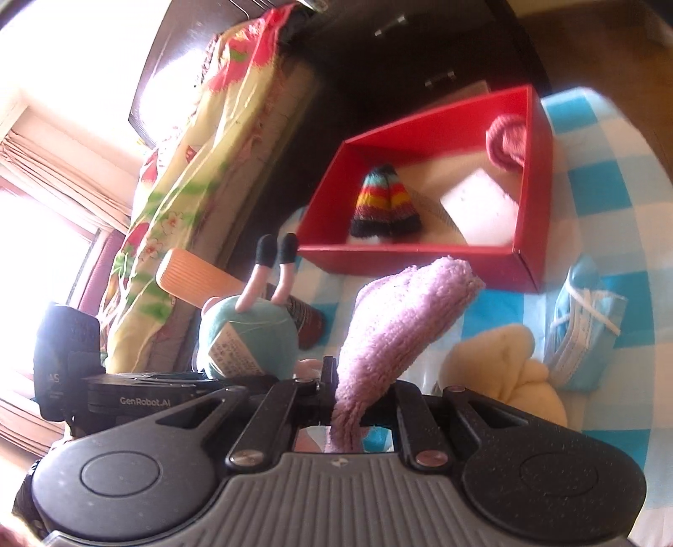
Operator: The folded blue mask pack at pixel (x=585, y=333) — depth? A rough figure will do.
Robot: It's about 0.14 metres away.
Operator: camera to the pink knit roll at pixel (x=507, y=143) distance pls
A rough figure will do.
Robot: Depth: 0.24 metres.
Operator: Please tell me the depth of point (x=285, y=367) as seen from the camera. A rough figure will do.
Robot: 0.23 metres, roughly.
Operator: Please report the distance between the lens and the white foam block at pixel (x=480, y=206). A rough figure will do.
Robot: I'd say 0.26 metres.
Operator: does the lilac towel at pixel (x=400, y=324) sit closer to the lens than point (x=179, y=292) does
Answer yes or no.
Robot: Yes.
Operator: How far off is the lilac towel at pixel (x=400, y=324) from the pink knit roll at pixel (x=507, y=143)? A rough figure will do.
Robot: Estimated: 0.25 metres.
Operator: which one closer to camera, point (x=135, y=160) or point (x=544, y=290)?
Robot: Point (x=544, y=290), I think.
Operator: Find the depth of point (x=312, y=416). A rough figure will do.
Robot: Close to 0.09 metres.
